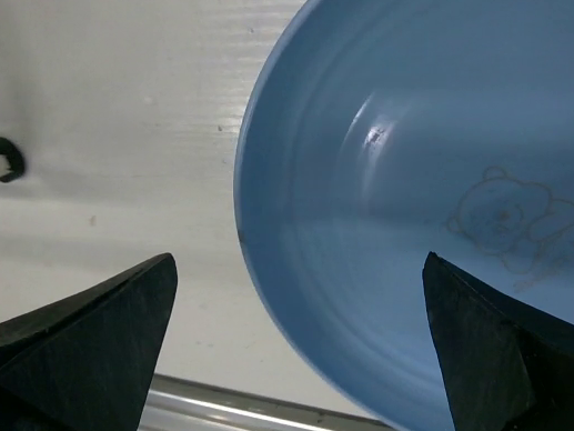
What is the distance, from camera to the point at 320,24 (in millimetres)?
127

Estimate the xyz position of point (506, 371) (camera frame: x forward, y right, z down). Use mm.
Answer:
(83, 43, 31)

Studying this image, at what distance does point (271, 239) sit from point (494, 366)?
4.00 inches

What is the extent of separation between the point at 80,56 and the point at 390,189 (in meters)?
0.14

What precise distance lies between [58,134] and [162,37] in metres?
0.08

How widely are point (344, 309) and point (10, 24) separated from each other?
194 millimetres

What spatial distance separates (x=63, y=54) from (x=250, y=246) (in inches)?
4.71

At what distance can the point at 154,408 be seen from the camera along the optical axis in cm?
29.8

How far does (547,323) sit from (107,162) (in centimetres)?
19.6

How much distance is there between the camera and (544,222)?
146 millimetres

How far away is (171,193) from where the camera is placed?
208 millimetres

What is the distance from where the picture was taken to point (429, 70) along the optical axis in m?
0.14

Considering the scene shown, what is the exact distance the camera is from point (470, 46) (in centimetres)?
13.0

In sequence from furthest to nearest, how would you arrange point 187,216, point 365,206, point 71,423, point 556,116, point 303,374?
1. point 303,374
2. point 187,216
3. point 365,206
4. point 556,116
5. point 71,423

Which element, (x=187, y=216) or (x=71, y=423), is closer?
(x=71, y=423)

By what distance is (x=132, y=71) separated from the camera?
7.31 inches

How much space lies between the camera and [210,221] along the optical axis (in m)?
0.21

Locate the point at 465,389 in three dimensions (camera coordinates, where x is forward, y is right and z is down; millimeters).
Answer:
(106, 45, 44)

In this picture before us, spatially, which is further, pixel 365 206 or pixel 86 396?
pixel 365 206

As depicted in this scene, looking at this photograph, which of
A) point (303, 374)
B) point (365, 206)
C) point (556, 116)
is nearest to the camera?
point (556, 116)

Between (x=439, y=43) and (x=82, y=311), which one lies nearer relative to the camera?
(x=82, y=311)

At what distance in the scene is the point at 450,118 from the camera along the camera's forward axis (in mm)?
143

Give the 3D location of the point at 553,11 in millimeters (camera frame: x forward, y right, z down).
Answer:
(117, 75, -57)
